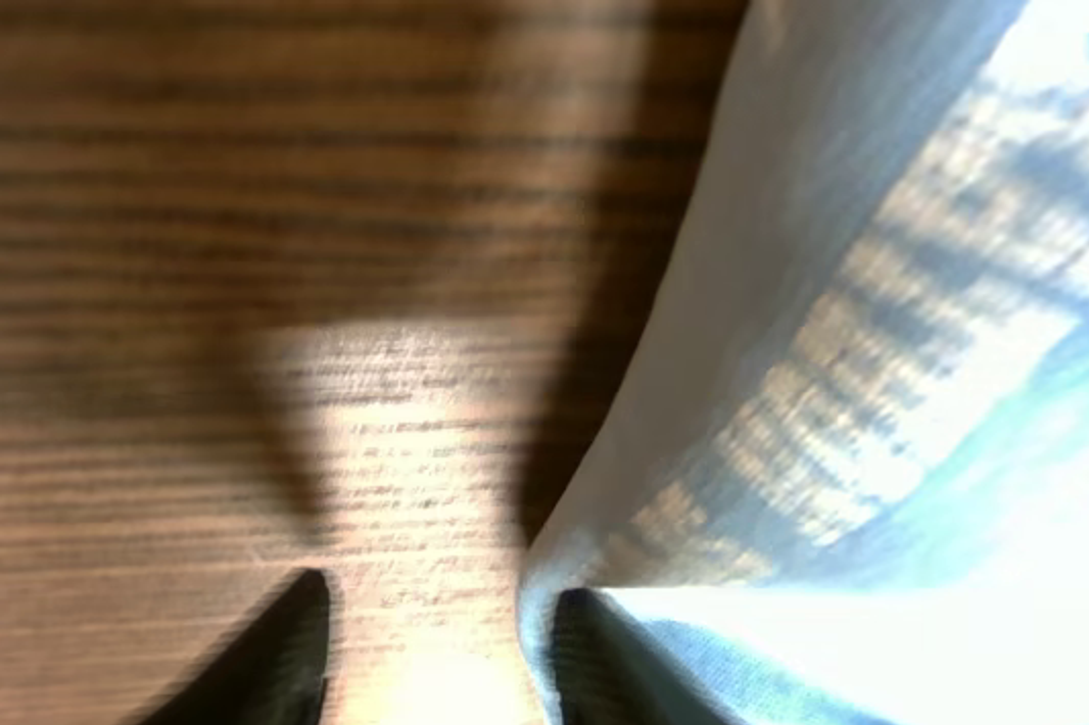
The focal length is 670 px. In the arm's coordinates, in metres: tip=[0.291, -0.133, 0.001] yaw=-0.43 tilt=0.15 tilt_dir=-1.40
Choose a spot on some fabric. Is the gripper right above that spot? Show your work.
Fabric: pixel (828, 507)
Spot straight below the gripper: (436, 542)
Gap right in the picture ≈ 0.055 m
Gap up in the picture ≈ 0.013 m
Picture right, in the arm's axes = (cos(yaw), sin(yaw)) = (cos(-0.43), sin(-0.43)) = (0.909, -0.417)
Picture up, in the arm's axes = (-sin(yaw), cos(yaw)) = (0.417, 0.909)
Move = gap right × picture right + gap up × picture up = 0.055 × (0.909, -0.417) + 0.013 × (0.417, 0.909) = (0.055, -0.011) m
Target = tip + move = (0.291, -0.133) + (0.055, -0.011) = (0.346, -0.144) m
Distance to move = √(0.055² + (-0.011)²) = 0.056 m
Lined up (within 0.02 m)? 0.056 ≥ 0.02, so no
